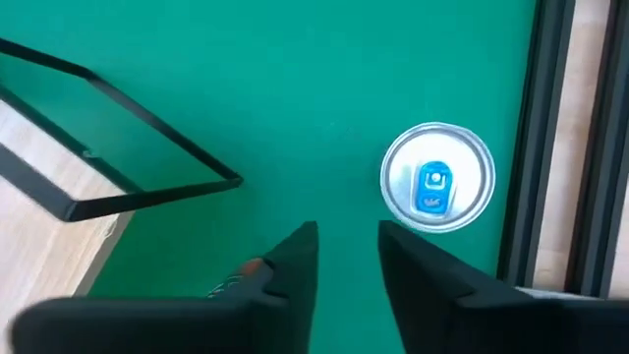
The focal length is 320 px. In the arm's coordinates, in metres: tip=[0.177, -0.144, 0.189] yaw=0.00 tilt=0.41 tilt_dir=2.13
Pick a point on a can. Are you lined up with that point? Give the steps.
Can: pixel (437, 171)
Going straight down, the gripper lands at: (373, 196)
Offset right in the picture ≈ 0.037 m
Offset up in the picture ≈ 0.022 m
Picture right, in the arm's axes = (cos(yaw), sin(yaw)) = (cos(0.00), sin(0.00)) = (1.000, 0.000)
Picture up, in the arm's axes = (-sin(yaw), cos(yaw)) = (0.000, 1.000)
Move = offset right × picture right + offset up × picture up = 0.037 × (1.000, 0.000) + 0.022 × (0.000, 1.000) = (0.037, 0.022) m
New position = tip + move = (0.177, -0.144) + (0.037, 0.022) = (0.214, -0.122) m
Distance to move = √(0.037² + 0.022²) = 0.043 m
Lined up (within 0.02 m)? 0.043 ≥ 0.02, so no
